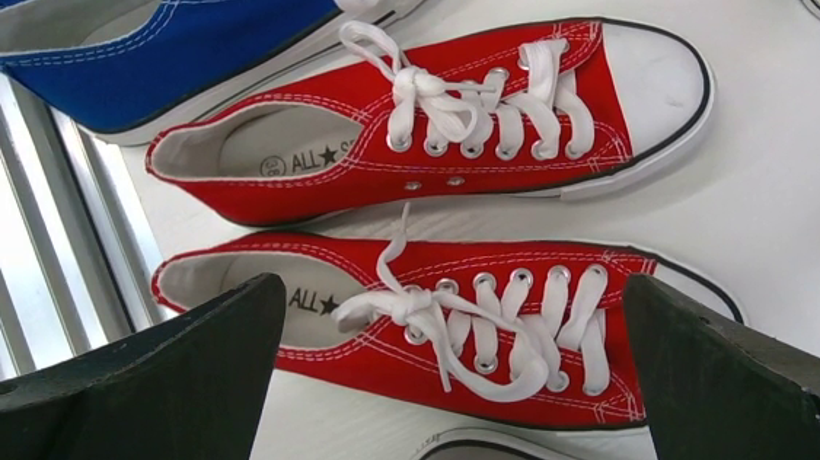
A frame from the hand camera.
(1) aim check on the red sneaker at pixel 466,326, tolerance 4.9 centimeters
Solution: no
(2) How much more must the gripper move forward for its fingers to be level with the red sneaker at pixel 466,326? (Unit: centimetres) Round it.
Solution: The axial distance from the jaws to the red sneaker at pixel 466,326 is 3 centimeters.
